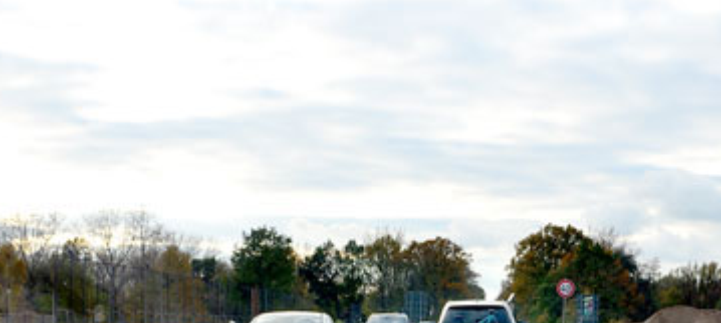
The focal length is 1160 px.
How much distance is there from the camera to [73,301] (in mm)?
43864

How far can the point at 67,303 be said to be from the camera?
45.9 meters

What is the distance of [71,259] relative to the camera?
4488cm

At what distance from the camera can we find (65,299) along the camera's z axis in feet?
151

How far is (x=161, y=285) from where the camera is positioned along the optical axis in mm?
50001

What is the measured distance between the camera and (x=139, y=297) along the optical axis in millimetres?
49339

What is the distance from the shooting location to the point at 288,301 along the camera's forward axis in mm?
75548

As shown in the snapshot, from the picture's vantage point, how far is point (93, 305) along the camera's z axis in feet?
168

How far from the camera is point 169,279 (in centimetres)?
5119
